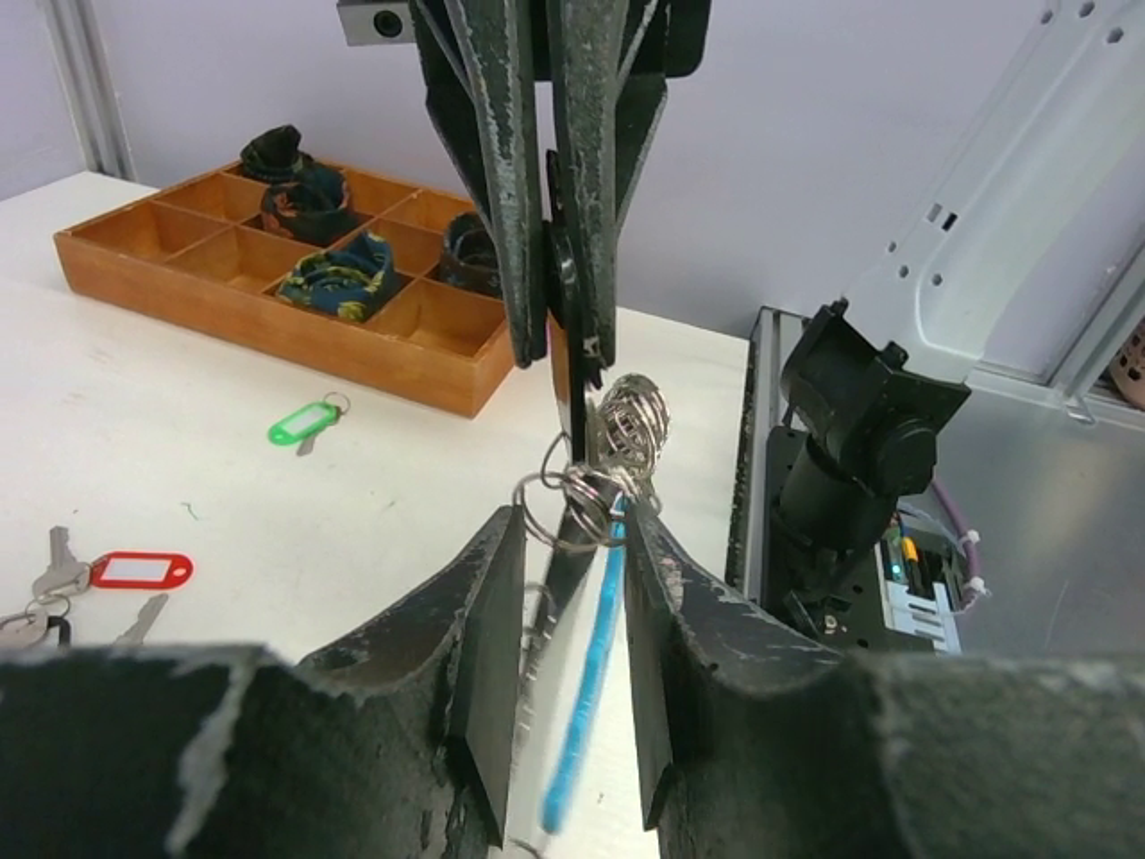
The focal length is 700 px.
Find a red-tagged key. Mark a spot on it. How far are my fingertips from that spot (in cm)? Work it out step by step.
Where the fingertips would meet: at (572, 519), depth ≈ 14.9 cm
Red-tagged key: at (145, 571), depth ≈ 36.1 cm
Forward = object depth − fingertip depth = 36.1 − 14.9 = 21.2 cm
Right of the fingertips ≈ -22.6 cm
Down from the fingertips ≈ 5.6 cm
Total distance = √(forward² + right² + down²) = √(21.2² + (-22.6)² + 5.6²) = 31.5 cm
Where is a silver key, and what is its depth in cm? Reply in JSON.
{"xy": [152, 607], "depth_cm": 34.6}
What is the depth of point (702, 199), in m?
0.657
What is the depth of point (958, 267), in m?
0.320
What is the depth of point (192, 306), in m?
0.515
